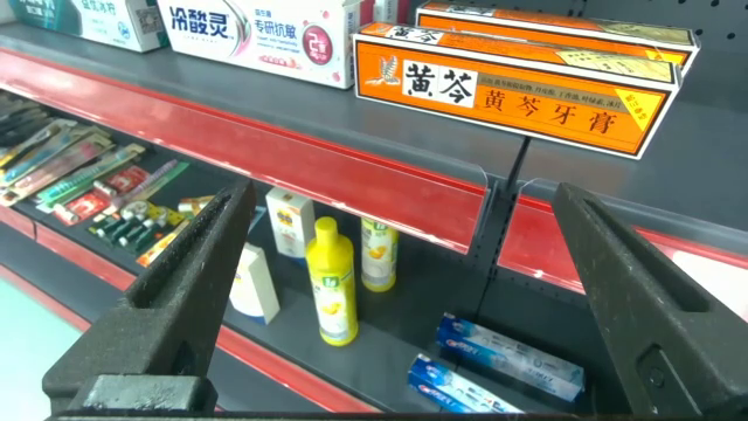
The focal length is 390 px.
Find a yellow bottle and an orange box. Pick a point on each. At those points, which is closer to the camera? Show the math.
Yellow bottle: pixel (331, 247), depth ≈ 46.2 cm
Orange box: pixel (658, 42), depth ≈ 24.9 cm
Compare the depths: 24.9 < 46.2
Closer: orange box
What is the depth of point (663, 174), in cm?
21.7
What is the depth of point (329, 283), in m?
0.482
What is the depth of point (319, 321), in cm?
55.6
